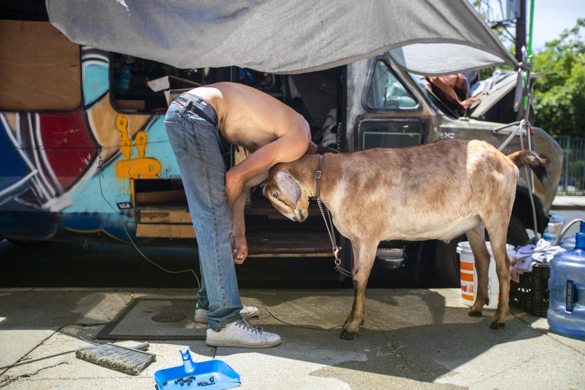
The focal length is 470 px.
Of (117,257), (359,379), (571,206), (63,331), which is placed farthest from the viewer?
(571,206)

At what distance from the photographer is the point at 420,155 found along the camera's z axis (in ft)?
12.6

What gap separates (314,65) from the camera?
359 centimetres

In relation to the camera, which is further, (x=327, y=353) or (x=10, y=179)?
(x=10, y=179)

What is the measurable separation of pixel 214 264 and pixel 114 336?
0.98 metres

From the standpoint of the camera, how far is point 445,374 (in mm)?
2998

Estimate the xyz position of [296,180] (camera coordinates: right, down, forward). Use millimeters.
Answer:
(28, -113, 3584)

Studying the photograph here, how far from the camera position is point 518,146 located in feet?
17.1

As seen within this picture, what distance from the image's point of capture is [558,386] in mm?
2867

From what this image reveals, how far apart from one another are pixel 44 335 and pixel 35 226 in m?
1.84

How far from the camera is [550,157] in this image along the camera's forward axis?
5430mm

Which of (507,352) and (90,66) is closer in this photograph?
(507,352)

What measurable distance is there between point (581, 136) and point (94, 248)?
70.6 feet

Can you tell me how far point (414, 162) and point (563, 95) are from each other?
2046 centimetres

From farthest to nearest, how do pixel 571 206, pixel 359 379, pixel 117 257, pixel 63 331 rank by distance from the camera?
pixel 571 206
pixel 117 257
pixel 63 331
pixel 359 379

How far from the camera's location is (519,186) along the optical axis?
5105 mm

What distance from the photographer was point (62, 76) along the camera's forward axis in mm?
4809

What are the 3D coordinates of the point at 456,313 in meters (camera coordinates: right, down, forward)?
(1.47, 1.06, 4.22)

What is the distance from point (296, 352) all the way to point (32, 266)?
4496 millimetres

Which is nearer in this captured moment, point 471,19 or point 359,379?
point 359,379

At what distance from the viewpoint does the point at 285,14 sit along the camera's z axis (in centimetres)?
353

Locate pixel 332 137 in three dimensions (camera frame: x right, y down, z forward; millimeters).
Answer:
(463, -677, 5512)

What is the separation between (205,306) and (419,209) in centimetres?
190
